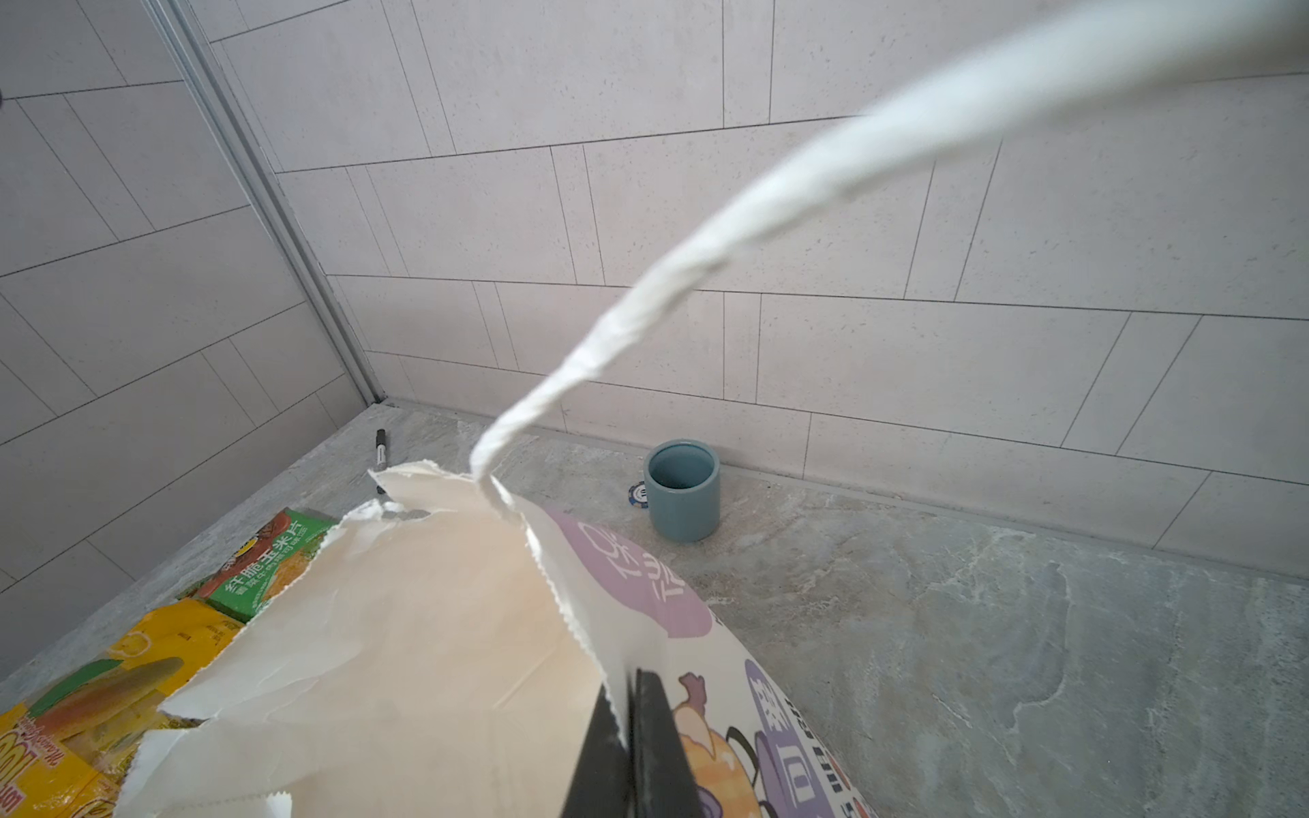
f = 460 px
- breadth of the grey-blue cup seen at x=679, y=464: 7.1 centimeters
